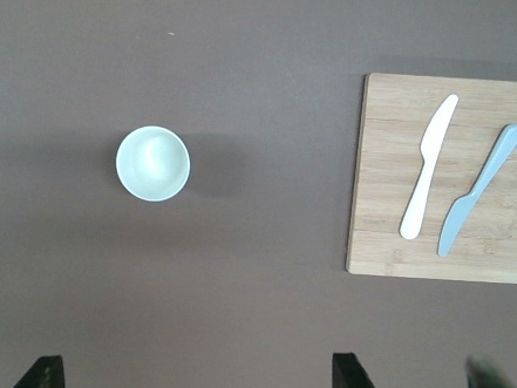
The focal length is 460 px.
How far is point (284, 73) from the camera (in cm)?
52.7
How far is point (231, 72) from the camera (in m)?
0.528
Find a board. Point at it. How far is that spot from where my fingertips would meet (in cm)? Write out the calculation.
Where the fingertips would meet: at (197, 360), depth ≈ 16.4 cm
Board: at (508, 243), depth ≈ 54.2 cm
Forward = object depth − fingertip depth = 54.2 − 16.4 = 37.8 cm
Right of the fingertips ≈ 34.8 cm
Down from the fingertips ≈ -0.2 cm
Distance = √(forward² + right² + down²) = √(37.8² + 34.8² + (-0.2)²) = 51.4 cm
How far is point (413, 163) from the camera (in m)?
0.526
